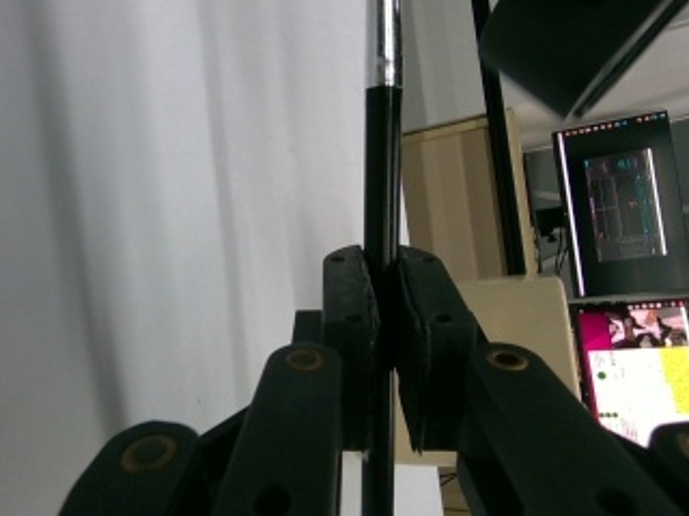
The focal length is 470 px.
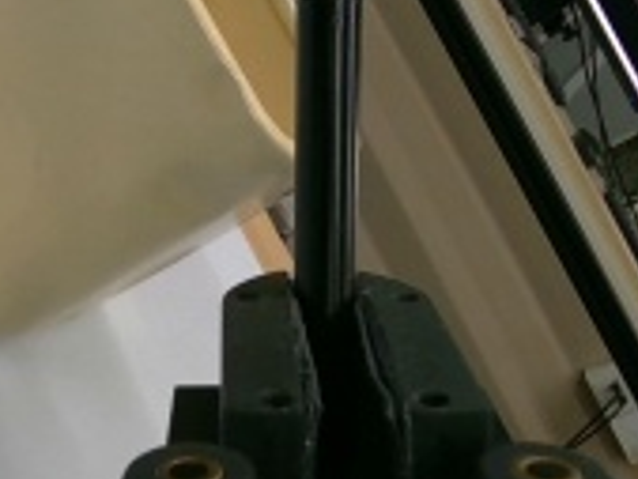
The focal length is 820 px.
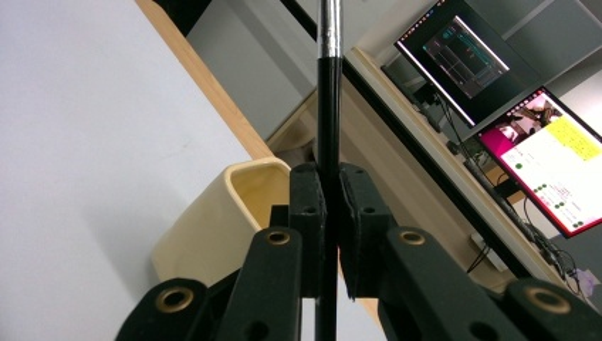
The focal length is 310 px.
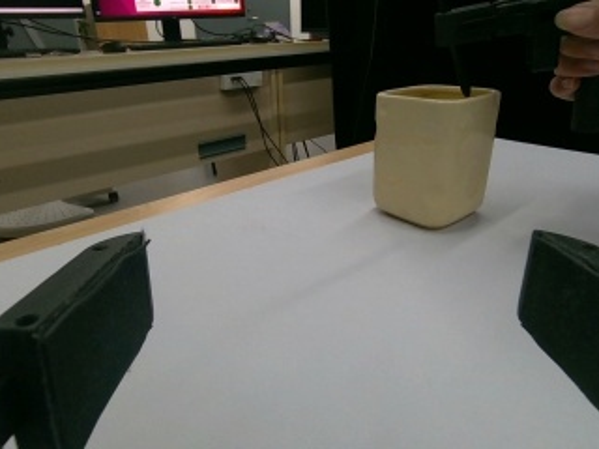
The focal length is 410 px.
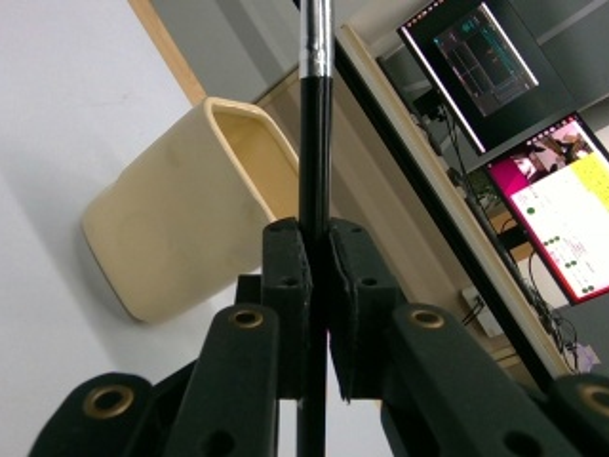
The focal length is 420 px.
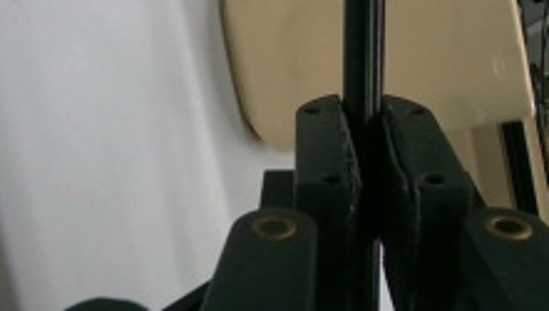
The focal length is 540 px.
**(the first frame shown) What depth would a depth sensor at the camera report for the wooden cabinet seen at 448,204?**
1.430 metres

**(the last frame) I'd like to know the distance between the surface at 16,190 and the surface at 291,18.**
0.112 metres

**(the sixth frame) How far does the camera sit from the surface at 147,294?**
0.160 metres

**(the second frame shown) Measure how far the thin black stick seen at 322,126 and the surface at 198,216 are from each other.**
0.101 metres

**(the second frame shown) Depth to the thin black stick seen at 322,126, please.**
0.097 metres

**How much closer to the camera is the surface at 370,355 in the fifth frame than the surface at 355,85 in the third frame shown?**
0.976 metres

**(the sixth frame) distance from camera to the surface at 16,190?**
0.126 metres

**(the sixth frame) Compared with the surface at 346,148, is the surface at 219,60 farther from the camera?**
yes

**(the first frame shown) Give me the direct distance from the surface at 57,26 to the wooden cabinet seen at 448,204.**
1.378 metres

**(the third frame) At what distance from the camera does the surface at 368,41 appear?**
1.387 metres

